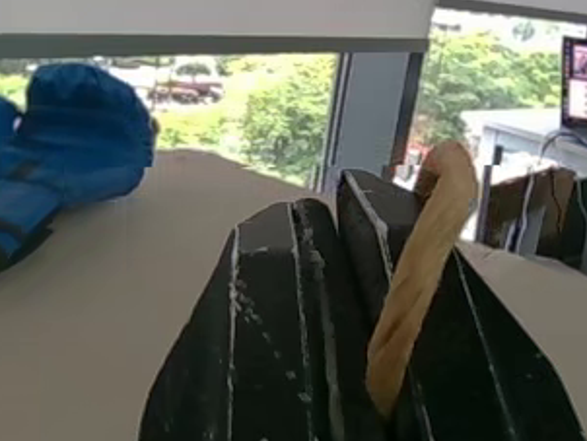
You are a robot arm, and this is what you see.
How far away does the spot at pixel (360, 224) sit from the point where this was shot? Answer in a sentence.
In camera coordinates, the spot at pixel (360, 224) has a depth of 8 cm.
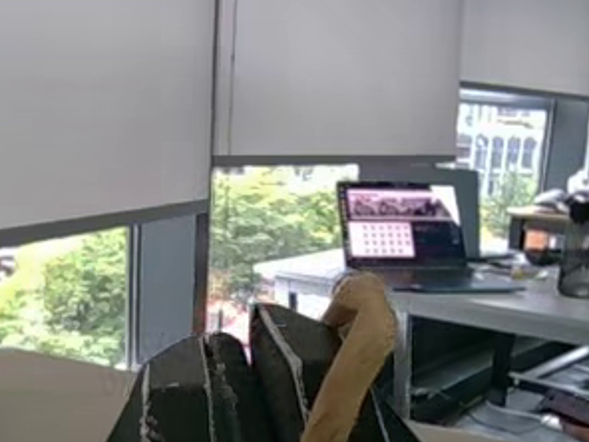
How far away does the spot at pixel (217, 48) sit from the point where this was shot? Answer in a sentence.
In camera coordinates, the spot at pixel (217, 48) has a depth of 154 cm.
